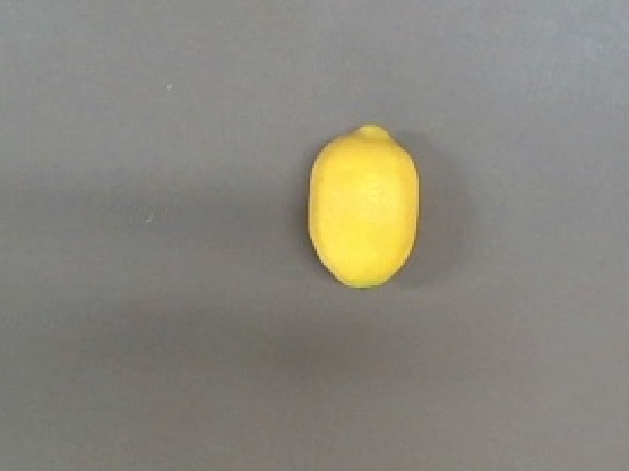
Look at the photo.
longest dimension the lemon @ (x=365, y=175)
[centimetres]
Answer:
Somewhere around 9.0 centimetres.
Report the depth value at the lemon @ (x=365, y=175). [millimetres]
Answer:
That's 478 millimetres.
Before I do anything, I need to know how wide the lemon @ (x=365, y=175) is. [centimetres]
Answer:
Approximately 5.9 centimetres.
